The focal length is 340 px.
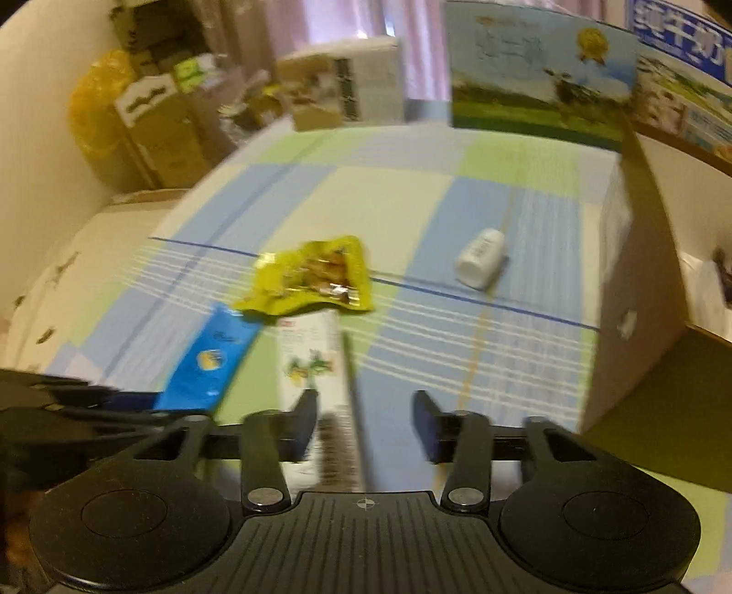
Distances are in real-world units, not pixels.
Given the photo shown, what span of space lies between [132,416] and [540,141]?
0.535 m

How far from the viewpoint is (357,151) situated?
1.380ft

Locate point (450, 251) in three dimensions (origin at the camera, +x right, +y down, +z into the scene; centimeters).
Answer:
(7.2, -5.6, 28.2)

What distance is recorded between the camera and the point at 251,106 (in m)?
0.917

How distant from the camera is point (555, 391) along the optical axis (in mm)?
192

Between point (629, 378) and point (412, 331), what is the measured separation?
0.487ft

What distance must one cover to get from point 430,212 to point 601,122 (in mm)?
330

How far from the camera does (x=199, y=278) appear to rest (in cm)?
30.9

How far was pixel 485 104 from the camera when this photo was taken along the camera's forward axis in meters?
0.393

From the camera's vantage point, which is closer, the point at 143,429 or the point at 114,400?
the point at 143,429

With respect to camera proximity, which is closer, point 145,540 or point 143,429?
point 145,540

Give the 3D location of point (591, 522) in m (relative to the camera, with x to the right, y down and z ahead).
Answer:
(0.040, 0.037, 0.043)

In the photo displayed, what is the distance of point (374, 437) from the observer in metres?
0.194

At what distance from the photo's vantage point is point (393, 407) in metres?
0.204

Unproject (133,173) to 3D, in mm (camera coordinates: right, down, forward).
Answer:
(-978, -604, 1106)

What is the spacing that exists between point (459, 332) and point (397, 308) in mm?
49

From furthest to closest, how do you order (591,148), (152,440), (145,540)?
(591,148)
(152,440)
(145,540)

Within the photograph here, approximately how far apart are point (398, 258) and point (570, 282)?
14.7 cm

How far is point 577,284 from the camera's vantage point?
24.0cm

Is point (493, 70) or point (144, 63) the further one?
point (144, 63)

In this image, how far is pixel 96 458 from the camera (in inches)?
3.52

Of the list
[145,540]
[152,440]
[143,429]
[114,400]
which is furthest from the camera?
[114,400]

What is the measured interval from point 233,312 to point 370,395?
0.132m
